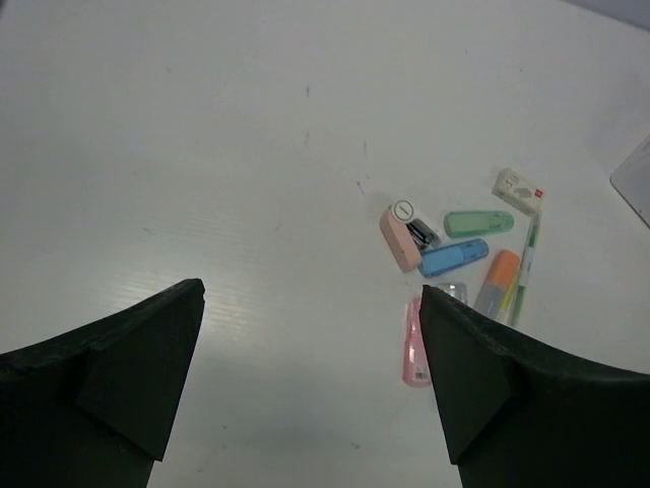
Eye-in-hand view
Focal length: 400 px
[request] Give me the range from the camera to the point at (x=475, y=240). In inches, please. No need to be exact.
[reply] 17
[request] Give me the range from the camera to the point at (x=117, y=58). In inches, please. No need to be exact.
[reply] 15
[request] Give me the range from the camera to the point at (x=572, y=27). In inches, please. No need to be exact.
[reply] 22
